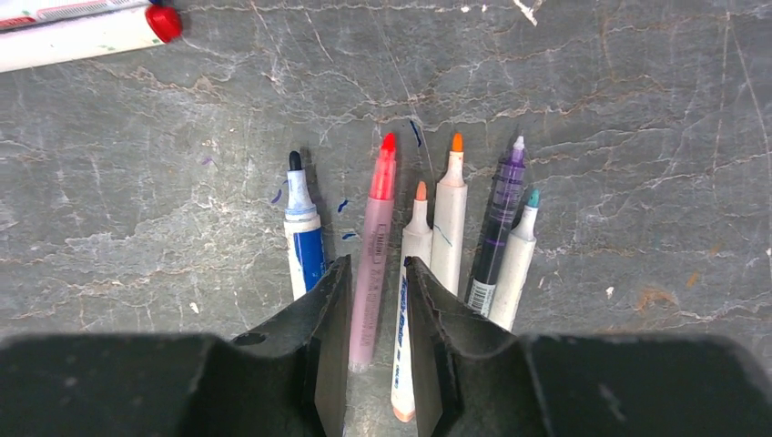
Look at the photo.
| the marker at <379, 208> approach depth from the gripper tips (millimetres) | 24 |
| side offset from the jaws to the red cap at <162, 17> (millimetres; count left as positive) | 77 |
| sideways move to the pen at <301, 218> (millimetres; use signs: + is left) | 32 |
